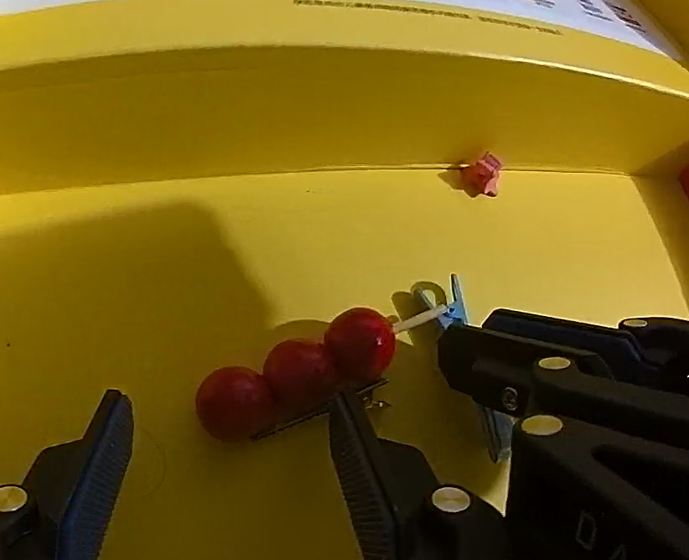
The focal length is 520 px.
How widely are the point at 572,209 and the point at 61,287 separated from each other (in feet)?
0.622

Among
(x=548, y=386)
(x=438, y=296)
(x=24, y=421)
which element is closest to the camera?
(x=548, y=386)

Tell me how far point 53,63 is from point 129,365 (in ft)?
0.282

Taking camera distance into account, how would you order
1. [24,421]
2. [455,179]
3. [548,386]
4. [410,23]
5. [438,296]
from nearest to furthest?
[548,386]
[24,421]
[410,23]
[438,296]
[455,179]

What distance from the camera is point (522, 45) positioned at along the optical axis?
15.2cm

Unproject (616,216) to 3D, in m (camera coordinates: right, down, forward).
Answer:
(0.120, -0.026, 0.202)

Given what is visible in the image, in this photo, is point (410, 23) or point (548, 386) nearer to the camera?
point (548, 386)

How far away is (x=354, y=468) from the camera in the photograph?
9.9 centimetres

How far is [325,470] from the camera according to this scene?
135 millimetres

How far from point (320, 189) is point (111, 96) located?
0.074 m

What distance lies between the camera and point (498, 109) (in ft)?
0.541

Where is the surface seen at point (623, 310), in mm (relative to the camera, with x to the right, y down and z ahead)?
(110, 12, 182)

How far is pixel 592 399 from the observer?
83 millimetres

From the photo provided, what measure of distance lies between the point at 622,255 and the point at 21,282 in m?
0.222

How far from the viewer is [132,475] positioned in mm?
123

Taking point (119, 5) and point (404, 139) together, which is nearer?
point (119, 5)

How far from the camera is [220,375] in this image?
0.404ft

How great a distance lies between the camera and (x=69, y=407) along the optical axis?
12.5cm

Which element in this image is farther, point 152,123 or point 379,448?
point 152,123

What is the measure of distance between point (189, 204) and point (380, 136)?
0.066m

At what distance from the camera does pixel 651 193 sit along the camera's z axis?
21.6 cm

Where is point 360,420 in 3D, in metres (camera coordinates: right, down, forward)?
(0.004, 0.029, 0.108)

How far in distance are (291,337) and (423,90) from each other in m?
0.085
